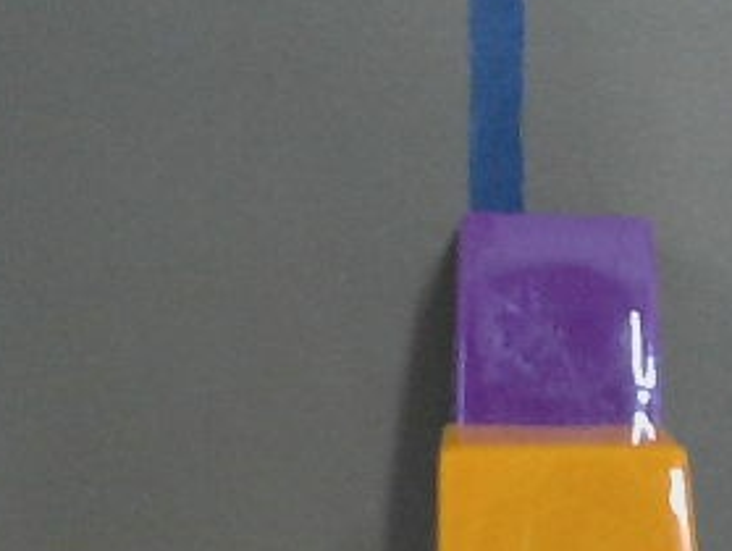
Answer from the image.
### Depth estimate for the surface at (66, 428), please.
roughly 21.6 cm

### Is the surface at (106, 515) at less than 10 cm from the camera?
no

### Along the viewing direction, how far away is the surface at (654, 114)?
roughly 21.2 cm

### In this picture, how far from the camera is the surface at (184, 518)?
roughly 21.5 cm

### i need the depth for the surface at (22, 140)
roughly 21.9 cm

